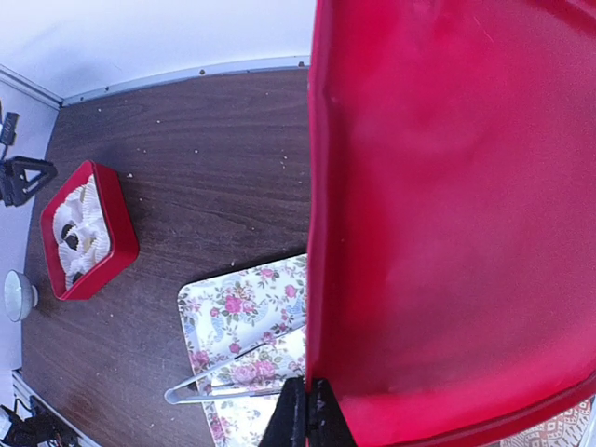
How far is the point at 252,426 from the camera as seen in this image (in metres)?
0.35

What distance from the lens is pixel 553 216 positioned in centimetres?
13.7

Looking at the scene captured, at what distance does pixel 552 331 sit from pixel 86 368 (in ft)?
2.17

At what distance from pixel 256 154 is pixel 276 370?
28.3 cm

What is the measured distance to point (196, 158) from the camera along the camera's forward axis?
445mm

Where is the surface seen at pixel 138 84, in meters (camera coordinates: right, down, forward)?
(-0.324, -0.270, 0.524)

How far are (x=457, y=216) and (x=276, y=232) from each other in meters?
0.27

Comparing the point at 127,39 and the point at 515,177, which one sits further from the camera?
the point at 127,39

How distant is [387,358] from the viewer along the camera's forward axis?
0.13 metres

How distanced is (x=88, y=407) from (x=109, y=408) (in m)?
0.07

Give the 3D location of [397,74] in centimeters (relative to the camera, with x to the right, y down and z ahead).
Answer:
(4.9, -7.5, 14.6)

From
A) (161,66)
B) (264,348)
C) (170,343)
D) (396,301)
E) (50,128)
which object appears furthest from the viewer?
(50,128)

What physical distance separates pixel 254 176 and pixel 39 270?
1.812 ft

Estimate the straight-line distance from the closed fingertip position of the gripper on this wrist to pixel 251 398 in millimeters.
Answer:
327

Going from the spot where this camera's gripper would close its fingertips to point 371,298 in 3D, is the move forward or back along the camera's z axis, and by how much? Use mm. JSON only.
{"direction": "forward", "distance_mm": 45}

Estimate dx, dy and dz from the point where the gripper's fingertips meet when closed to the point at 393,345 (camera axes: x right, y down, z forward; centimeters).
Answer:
(4.0, 0.2, 4.1)

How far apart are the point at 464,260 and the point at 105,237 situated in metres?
0.50

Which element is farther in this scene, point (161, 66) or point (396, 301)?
point (161, 66)

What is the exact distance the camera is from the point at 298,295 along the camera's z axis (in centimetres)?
37.0

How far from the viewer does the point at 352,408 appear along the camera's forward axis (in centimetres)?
12.0

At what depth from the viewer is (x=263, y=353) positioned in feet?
1.20

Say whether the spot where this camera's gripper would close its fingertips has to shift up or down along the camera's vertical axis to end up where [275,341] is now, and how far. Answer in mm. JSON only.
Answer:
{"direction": "down", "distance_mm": 92}

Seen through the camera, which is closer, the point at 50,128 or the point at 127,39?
the point at 127,39

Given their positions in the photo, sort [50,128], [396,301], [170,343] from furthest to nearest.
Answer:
1. [50,128]
2. [170,343]
3. [396,301]

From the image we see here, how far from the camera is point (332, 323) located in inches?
5.04

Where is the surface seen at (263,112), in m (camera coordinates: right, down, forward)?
(-0.056, -0.155, 0.430)

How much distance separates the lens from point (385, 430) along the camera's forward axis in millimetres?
124
